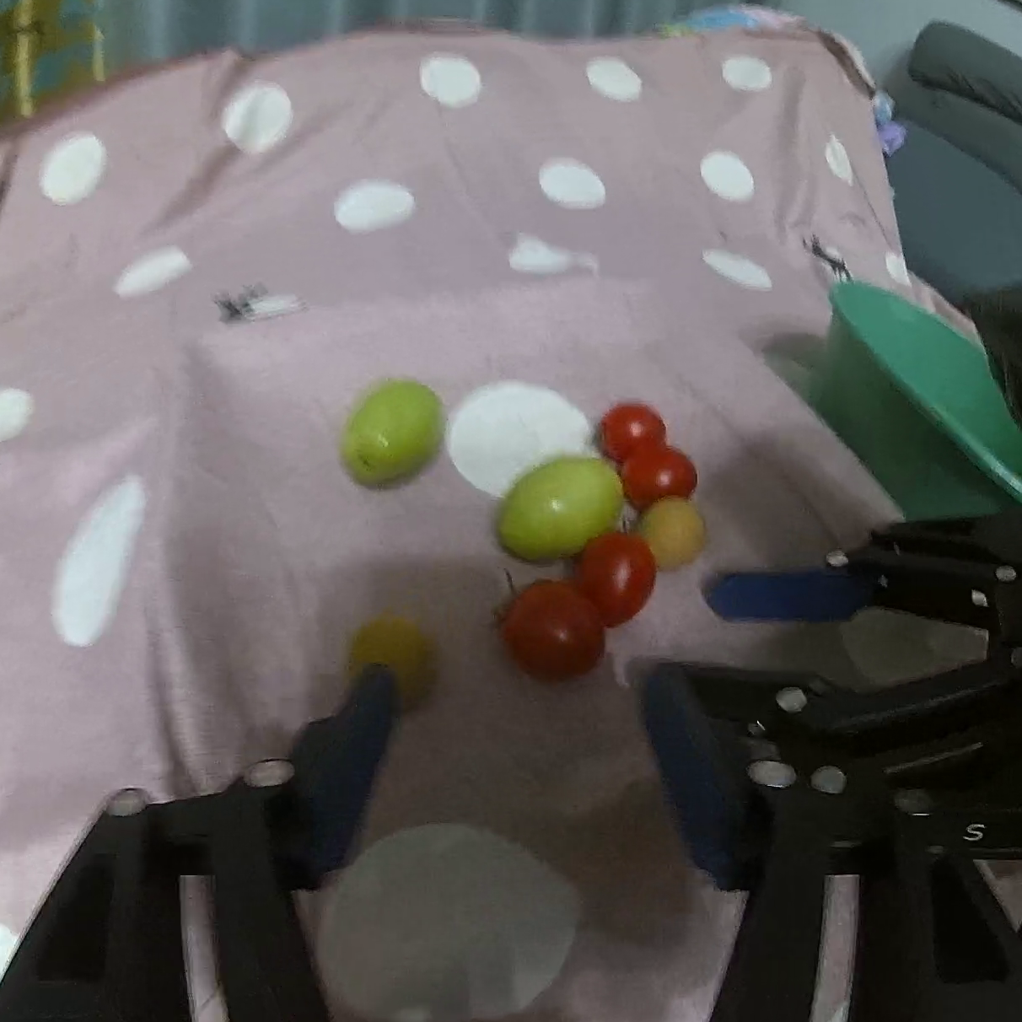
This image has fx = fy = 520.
(1) Which side edge, left or right, could the bowl at column 912, row 392 reach only after the longer sideways trip?
Solution: left
(2) Which half of a mirrored copy of this photo contains the part of the bowl at column 912, row 392, left or right?
Solution: left
